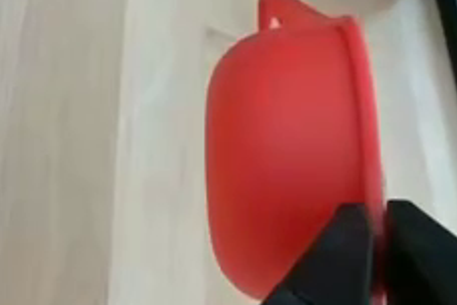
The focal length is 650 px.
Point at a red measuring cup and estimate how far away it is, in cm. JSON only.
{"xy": [293, 141], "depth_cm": 11.6}
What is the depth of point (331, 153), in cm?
11.5
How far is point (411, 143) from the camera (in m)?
0.449
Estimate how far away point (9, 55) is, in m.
0.263
